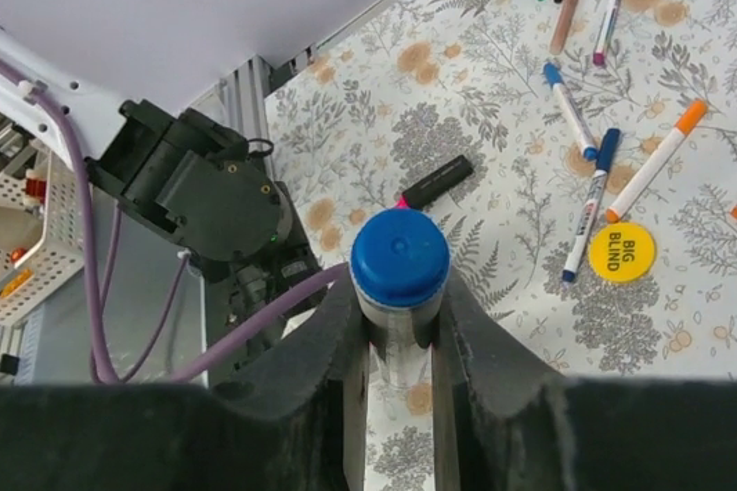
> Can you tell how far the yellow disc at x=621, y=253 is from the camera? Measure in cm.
around 46.5 centimeters
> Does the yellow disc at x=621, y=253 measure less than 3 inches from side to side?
yes
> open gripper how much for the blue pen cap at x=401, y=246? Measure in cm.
around 1.6 centimeters
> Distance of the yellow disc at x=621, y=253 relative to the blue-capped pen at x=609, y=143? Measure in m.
around 0.102 meters
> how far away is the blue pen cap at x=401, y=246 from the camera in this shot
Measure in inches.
around 3.9 inches
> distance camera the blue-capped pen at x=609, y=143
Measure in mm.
around 511 millimeters
